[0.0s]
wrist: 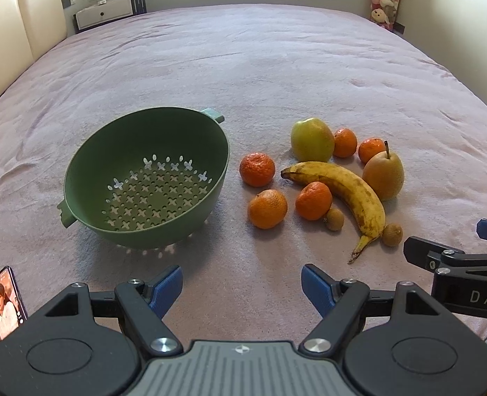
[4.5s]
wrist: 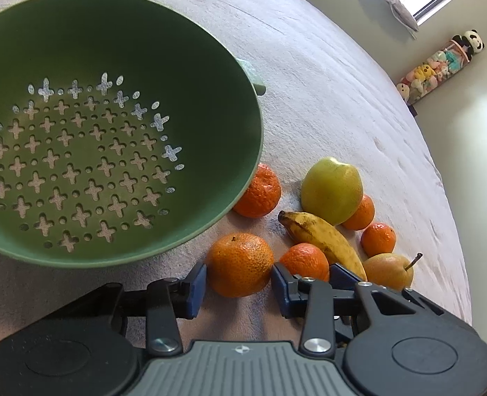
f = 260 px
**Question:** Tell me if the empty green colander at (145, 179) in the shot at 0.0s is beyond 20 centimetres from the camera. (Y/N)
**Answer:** Y.

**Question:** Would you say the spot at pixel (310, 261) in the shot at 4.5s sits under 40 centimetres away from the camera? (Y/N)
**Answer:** Y.

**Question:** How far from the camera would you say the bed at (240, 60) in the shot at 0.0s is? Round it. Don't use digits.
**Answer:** Sixty-one centimetres.

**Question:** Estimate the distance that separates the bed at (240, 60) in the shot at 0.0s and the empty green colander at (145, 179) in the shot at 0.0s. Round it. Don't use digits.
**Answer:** Forty-four centimetres.

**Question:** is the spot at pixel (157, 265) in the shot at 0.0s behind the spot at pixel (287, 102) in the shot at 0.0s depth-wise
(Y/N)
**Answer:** N.

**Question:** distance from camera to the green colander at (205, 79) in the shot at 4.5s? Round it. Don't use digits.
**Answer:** Eighteen centimetres.

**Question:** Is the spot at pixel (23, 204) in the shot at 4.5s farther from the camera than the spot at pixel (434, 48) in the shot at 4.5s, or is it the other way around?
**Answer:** The spot at pixel (434, 48) in the shot at 4.5s.

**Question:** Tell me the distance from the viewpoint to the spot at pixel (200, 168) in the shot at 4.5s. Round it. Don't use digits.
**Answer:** Seventeen centimetres.

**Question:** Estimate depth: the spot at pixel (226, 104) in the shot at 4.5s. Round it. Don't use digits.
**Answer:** Seventeen centimetres.

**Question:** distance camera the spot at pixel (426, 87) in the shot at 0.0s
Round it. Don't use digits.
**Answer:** Fifty-nine centimetres.

